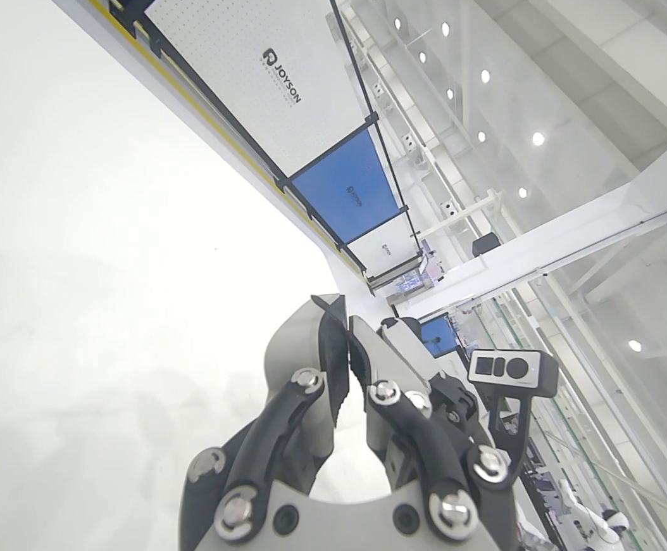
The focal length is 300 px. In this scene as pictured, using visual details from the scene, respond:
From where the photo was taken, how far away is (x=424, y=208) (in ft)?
16.211

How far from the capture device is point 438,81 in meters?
5.163

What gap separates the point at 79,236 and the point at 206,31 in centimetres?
186.4

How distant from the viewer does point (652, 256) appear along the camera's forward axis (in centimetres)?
288.0

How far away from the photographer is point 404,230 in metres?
3.608

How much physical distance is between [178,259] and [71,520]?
21.2cm

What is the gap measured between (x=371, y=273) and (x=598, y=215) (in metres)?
2.591

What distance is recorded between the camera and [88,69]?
1.023 ft

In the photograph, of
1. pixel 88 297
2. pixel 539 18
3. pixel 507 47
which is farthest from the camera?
pixel 507 47

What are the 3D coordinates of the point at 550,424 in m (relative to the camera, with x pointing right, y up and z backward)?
(3.474, -2.339, -4.165)

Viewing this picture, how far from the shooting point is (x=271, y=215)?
0.573 m

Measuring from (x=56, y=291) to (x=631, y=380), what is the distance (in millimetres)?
5413

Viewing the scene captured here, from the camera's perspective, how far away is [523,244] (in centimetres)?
322.1

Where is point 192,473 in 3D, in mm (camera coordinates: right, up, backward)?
(-37, -51, -70)

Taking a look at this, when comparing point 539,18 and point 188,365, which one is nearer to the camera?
point 188,365

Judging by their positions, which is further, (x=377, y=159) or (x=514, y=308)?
(x=514, y=308)

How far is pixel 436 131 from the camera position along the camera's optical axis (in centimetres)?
524.8

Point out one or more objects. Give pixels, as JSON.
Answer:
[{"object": "zip tie", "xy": [326, 303]}]
